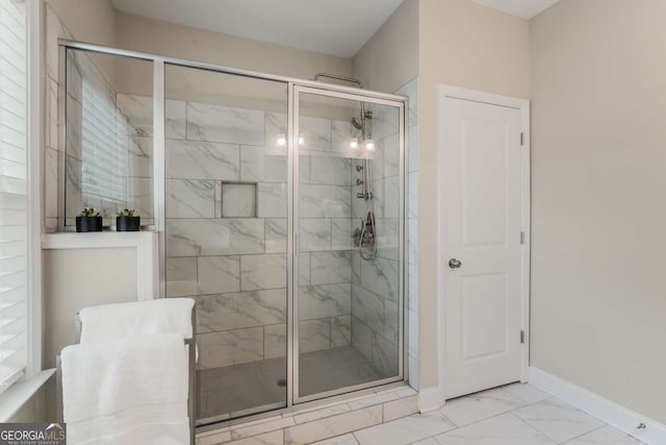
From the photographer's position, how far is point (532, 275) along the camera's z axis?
236cm

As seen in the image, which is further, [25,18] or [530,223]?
[530,223]

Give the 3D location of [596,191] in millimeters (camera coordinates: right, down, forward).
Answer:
(1688, -200, 1938)

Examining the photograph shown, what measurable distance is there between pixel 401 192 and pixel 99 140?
6.22 ft

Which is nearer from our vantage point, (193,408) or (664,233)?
(193,408)

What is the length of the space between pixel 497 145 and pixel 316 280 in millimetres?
1686

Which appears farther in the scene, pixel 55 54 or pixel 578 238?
pixel 578 238

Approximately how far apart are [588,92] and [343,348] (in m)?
2.46

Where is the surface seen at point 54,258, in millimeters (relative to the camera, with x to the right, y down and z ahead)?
(-1265, 166, 1376)

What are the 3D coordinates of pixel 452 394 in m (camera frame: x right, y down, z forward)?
(0.83, 1.20, 2.12)

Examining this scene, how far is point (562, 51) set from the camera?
2.13m

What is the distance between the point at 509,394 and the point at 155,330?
2369 millimetres

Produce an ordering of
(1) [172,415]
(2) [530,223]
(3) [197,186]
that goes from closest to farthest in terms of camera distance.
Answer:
1. (1) [172,415]
2. (3) [197,186]
3. (2) [530,223]

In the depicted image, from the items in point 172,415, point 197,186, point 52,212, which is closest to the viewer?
point 172,415

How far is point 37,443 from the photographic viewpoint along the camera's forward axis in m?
1.03

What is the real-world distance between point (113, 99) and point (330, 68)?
1.92 m

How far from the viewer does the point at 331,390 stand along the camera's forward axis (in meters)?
2.03

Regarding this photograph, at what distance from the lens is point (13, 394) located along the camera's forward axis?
3.75ft

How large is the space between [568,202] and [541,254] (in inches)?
16.9

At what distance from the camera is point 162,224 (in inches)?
67.6

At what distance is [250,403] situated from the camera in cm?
188

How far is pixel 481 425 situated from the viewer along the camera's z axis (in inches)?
73.6

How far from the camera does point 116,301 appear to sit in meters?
1.47
